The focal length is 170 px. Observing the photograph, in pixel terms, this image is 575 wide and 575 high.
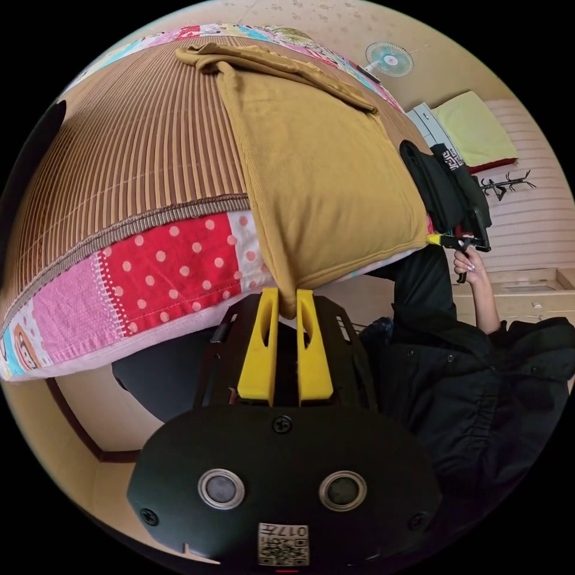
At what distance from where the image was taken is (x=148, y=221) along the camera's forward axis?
0.373 ft

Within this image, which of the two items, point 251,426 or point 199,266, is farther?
point 199,266

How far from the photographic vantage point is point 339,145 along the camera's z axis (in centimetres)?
23.5

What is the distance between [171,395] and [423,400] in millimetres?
415

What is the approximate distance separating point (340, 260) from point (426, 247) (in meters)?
0.572

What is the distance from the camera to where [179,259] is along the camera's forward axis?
0.455ft

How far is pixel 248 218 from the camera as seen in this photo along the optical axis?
168 mm

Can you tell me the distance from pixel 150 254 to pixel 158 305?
49mm

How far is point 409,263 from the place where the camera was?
22.83 inches

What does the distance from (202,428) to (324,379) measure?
52 millimetres

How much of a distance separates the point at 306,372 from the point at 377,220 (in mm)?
318

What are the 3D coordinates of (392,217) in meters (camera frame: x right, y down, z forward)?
(0.221, -0.167, 0.303)

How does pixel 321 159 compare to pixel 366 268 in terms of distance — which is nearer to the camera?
pixel 321 159

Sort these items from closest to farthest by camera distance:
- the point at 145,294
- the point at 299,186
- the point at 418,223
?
the point at 145,294 → the point at 299,186 → the point at 418,223

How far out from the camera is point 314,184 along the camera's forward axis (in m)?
0.203

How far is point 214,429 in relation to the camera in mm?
42

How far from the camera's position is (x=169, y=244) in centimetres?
13.0

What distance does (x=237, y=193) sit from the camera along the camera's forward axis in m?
0.157

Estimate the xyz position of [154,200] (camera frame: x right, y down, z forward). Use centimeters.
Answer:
(-13.0, -8.9, 11.5)

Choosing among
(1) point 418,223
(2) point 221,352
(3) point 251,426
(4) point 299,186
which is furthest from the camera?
(1) point 418,223

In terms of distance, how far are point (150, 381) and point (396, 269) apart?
845 mm

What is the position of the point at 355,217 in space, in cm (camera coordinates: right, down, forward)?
(10.8, -12.7, 25.1)

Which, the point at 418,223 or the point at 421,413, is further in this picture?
the point at 418,223
